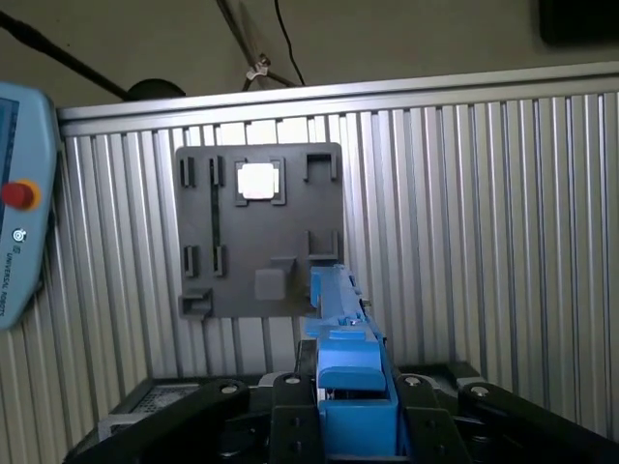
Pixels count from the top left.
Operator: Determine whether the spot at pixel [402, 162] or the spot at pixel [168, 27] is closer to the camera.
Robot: The spot at pixel [402, 162].
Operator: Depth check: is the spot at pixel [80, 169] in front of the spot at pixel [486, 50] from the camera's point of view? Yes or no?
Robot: Yes.
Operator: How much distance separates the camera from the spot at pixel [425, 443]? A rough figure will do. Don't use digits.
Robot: Eighty-three millimetres.
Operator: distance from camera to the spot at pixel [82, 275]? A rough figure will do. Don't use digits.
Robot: Four hundred eighty-three millimetres.
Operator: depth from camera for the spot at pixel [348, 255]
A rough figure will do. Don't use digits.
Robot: Four hundred eighty millimetres.
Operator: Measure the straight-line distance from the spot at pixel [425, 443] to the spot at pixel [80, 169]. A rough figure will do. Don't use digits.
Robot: Five hundred twenty millimetres.
